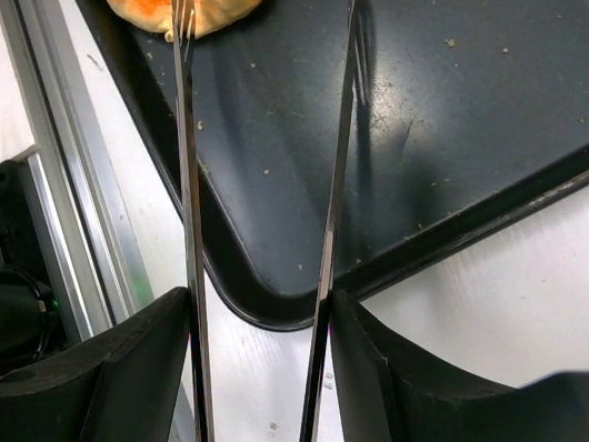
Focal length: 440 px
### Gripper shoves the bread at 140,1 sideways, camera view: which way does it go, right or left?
left

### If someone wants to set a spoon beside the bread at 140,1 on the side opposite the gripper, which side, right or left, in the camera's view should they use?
left

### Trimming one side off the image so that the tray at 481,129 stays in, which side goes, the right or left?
left

